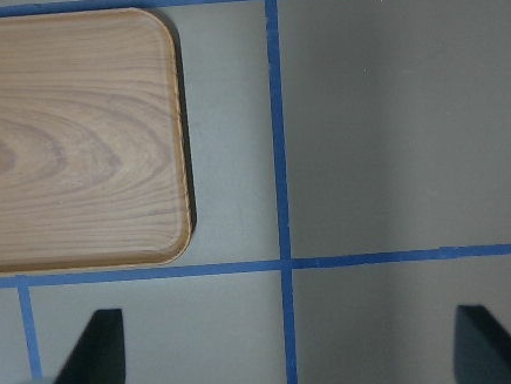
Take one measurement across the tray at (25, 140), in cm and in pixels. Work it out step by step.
Physical span ~ 22.6 cm
Edges: (14, 17), (30, 270)
Span in the image = sqrt((30 - 14)**2 + (270 - 17)**2) = 254 px
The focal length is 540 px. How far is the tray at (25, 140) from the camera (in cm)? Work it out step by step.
Distance from the camera = focal length * physical span / span in the image = 540 * 22.6 / 254 = 48.0 cm
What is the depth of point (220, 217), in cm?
48.4
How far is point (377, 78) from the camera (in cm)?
45.8
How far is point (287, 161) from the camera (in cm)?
47.3
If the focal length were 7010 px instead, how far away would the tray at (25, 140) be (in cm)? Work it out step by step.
Distance from the camera = focal length * physical span / span in the image = 7010 * 22.6 / 254 = 623.7 cm
